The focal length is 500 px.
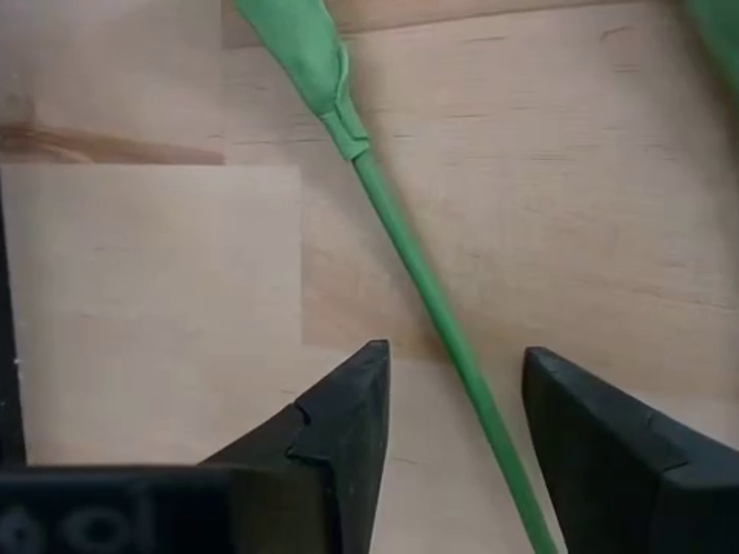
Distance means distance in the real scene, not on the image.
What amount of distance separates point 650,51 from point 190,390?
0.430ft

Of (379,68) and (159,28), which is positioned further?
(159,28)

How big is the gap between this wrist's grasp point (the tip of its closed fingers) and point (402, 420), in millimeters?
19

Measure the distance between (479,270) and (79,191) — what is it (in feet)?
0.374

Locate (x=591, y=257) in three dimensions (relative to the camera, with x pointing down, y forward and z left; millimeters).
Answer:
(-4, 91, -42)

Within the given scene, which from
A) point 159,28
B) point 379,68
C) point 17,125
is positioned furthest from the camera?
point 17,125

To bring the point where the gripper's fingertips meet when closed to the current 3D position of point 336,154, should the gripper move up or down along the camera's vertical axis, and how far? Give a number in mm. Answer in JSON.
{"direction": "up", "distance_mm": 47}

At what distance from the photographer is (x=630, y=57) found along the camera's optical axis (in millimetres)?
84

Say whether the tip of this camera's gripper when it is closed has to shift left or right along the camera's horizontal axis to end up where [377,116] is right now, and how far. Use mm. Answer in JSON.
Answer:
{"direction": "left", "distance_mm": 19}

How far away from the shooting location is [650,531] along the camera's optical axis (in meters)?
0.057

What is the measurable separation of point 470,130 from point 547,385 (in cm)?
5.2

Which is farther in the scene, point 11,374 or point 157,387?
point 11,374

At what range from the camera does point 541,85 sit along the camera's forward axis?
9.1cm

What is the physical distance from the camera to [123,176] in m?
0.138

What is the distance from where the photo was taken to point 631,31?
83 millimetres

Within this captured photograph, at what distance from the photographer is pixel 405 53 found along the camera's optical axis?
102 millimetres

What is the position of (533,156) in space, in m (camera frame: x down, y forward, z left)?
(-0.023, 0.093, -0.032)

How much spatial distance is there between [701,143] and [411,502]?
0.095 m

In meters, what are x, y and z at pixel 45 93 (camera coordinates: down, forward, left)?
(-0.051, 0.147, 0.089)

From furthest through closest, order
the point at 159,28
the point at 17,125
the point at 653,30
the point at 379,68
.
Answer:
1. the point at 17,125
2. the point at 159,28
3. the point at 379,68
4. the point at 653,30

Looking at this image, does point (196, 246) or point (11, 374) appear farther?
point (11, 374)

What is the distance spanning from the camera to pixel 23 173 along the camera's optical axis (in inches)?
6.07

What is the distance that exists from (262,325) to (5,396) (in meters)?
0.098

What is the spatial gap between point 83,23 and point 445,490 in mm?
148

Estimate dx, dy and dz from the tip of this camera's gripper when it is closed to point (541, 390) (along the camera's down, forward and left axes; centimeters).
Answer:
(0.1, -1.7, -1.1)

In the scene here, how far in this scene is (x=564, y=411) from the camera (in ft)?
0.265

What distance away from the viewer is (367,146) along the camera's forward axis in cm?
10.5
